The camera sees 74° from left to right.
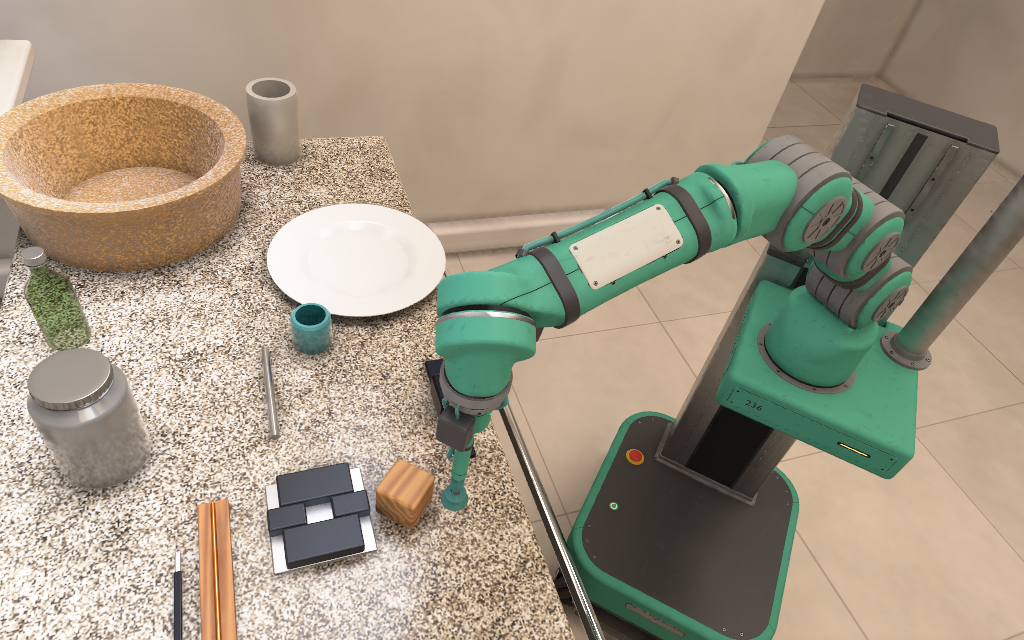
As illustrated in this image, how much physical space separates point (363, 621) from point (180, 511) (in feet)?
0.87

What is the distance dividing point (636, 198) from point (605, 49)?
1829 mm

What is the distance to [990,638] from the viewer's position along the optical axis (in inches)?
72.54

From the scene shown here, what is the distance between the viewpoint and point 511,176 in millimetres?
2535

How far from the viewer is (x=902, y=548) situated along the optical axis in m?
2.00

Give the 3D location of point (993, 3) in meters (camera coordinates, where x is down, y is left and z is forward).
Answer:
(-1.794, -2.729, 3.864)

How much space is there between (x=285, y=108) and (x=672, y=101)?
1668mm

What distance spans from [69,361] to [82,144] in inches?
24.56

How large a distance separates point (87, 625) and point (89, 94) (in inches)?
35.68

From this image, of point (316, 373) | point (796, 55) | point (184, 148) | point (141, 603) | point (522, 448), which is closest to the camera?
point (141, 603)

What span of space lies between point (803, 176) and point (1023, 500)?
84.69 inches

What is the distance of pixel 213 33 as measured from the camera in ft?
6.09

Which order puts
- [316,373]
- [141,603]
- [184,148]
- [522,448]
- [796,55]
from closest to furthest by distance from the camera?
[141,603]
[316,373]
[522,448]
[184,148]
[796,55]

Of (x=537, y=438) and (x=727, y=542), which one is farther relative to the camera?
(x=537, y=438)

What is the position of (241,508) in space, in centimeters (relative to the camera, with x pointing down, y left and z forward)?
(23.2, 33.3, 83.9)

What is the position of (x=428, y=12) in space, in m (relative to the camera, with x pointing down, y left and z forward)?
(-0.905, 0.246, 2.006)

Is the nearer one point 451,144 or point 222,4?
point 222,4

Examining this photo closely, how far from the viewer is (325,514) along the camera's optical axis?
33.21 inches

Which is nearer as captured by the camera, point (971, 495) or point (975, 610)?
point (975, 610)

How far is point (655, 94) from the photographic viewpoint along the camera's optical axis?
248.3 cm

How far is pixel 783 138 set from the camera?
2.391ft

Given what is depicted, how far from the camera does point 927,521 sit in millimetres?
2085

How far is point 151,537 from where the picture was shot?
0.80 meters
